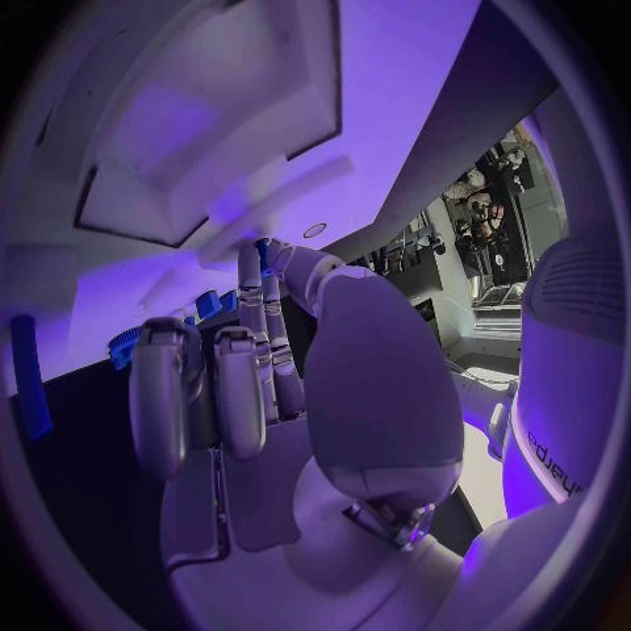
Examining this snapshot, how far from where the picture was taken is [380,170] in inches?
4.25

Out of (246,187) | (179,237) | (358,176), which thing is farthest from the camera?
(358,176)

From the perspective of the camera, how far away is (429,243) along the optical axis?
136.2 cm

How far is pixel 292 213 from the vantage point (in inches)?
4.16

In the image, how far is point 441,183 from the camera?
188mm

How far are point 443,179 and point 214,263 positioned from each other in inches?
11.23

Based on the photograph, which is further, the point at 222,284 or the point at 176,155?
the point at 222,284

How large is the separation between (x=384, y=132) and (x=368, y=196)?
77 mm

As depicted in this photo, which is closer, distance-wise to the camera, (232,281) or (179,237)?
(179,237)

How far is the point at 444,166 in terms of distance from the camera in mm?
139

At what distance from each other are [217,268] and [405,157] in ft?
0.521

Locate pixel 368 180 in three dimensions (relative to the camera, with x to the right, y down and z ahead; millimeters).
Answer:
(45, -83, 117)

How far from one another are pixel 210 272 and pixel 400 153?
16.1 centimetres

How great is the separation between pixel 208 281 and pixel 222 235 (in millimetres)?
60

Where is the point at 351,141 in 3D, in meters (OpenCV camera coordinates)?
(0.021, -0.070, 0.072)

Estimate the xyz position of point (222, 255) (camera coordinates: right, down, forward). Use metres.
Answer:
(-0.061, -0.033, 0.111)

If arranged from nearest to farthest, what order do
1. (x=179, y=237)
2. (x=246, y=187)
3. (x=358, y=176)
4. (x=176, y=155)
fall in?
1. (x=176, y=155)
2. (x=179, y=237)
3. (x=246, y=187)
4. (x=358, y=176)

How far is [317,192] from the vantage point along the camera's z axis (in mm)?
94

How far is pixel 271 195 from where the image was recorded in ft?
0.286

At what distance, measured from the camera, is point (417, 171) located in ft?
0.450

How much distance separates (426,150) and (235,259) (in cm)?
17.3

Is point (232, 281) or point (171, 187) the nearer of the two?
point (171, 187)

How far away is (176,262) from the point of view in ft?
0.302
